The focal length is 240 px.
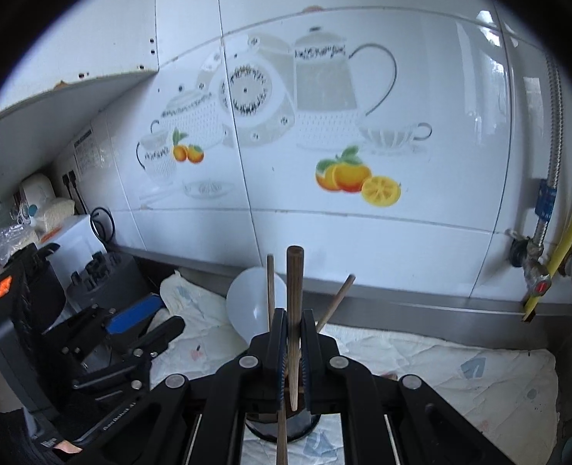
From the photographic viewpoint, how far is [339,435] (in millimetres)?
224

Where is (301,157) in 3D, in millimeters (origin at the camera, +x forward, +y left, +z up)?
(272, -18, 89)

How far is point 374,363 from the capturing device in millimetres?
309

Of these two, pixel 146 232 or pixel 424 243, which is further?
pixel 146 232

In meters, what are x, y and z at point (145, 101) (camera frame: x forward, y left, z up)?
(0.303, 0.235, 0.226)

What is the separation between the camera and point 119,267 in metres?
0.383

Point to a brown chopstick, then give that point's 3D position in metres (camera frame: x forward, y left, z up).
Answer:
(292, 317), at (0.109, -0.003, -0.041)

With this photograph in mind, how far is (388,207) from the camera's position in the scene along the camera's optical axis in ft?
0.854

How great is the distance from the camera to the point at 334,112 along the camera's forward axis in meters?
0.231

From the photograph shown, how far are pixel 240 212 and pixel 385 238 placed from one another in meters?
0.207

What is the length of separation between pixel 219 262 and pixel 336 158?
28.1 cm

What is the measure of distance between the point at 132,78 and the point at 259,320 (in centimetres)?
39.4

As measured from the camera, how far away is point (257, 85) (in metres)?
0.243

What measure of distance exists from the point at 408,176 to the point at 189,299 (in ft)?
1.486

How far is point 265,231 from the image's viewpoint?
34.7 centimetres

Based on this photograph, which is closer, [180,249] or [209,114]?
[209,114]

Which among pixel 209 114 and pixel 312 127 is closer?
pixel 312 127

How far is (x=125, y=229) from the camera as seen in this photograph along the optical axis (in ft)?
1.680
